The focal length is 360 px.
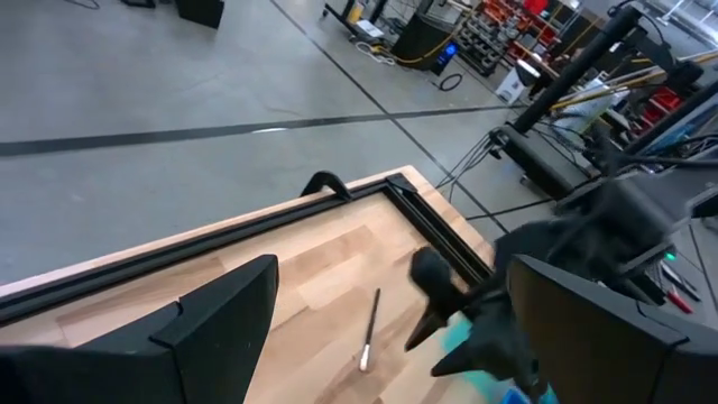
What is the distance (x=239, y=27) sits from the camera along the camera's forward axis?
314.3cm

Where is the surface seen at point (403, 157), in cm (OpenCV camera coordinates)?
(33.3, -38.8, 294.5)

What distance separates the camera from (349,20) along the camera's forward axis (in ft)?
14.738

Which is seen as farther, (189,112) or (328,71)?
(328,71)

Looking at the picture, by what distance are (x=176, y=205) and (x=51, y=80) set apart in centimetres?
92.4

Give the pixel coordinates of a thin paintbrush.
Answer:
(368, 337)

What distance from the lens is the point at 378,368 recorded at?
483 mm

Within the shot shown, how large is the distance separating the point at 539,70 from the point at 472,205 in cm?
339.3

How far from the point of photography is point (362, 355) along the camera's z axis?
19.08 inches

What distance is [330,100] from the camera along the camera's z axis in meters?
3.017

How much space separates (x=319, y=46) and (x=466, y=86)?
8.690 feet

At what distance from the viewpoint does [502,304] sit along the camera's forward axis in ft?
1.119

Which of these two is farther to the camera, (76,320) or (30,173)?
(30,173)

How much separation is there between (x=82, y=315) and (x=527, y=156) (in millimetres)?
1066

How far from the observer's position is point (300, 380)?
1.378 ft

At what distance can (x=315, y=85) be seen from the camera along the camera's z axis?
3.072 metres

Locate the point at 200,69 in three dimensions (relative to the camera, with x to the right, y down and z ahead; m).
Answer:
(-1.088, -0.918, 2.426)

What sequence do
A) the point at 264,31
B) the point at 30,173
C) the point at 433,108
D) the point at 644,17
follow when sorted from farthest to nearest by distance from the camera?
the point at 433,108
the point at 264,31
the point at 30,173
the point at 644,17
